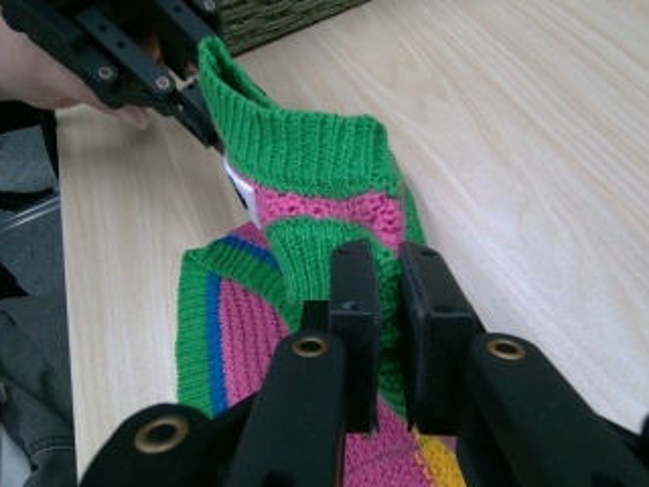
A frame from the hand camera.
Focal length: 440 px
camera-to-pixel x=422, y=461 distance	169 millimeters.
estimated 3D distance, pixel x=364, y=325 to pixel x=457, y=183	185 millimeters.
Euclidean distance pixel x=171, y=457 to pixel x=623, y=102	289 millimeters.
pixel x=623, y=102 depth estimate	244 millimeters.
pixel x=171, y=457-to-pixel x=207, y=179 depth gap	235 millimeters.
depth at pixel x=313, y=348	72 millimeters.
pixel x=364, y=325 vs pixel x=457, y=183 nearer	Pixel x=364, y=325.
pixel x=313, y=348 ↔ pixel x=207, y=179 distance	235 millimeters.
